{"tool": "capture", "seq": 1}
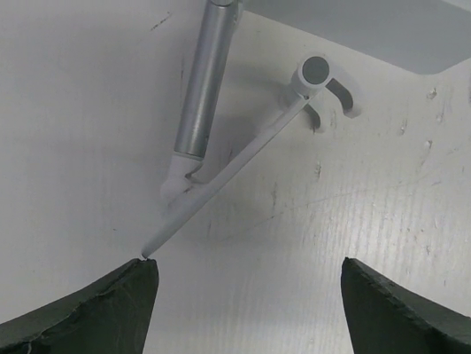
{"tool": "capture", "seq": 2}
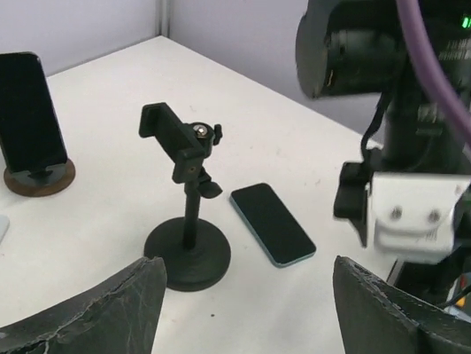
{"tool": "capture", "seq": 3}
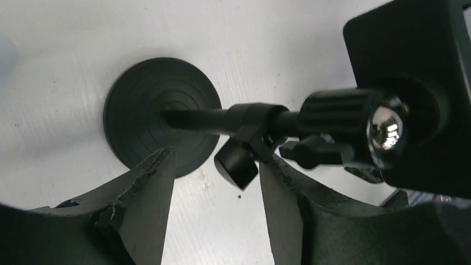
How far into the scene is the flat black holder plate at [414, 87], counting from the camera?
The depth is 106 millimetres.
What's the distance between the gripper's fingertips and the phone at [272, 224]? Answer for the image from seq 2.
414 millimetres.
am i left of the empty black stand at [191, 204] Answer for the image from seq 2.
no
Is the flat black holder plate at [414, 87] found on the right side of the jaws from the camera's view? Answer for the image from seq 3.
yes
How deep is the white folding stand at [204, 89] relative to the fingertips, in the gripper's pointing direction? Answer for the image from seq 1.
52 millimetres in the pointing direction.
